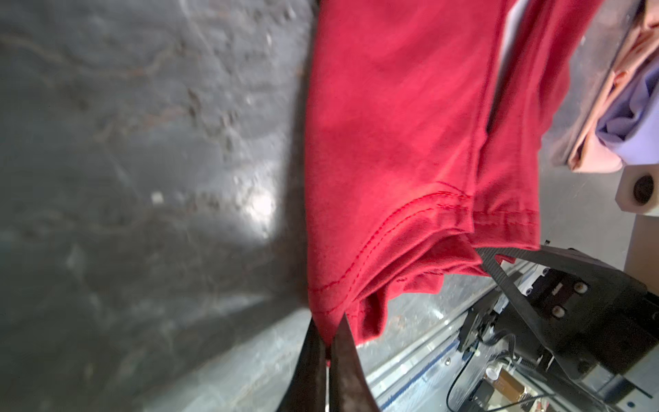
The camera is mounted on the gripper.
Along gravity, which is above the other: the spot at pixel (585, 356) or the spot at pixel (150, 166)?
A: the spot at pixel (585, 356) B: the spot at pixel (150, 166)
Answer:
A
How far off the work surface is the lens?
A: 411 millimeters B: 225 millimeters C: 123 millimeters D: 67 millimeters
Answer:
D
